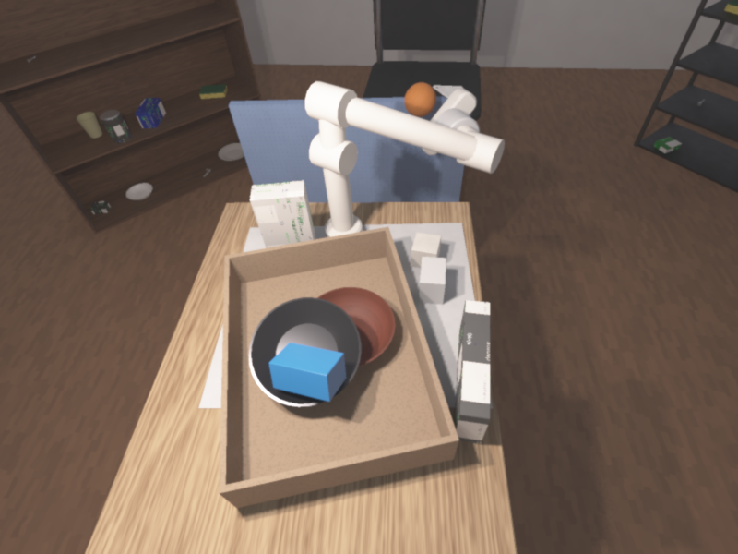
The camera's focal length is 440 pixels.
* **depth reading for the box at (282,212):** 758 millimeters
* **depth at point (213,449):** 636 millimeters
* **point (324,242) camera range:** 791 millimeters
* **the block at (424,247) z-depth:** 803 millimeters
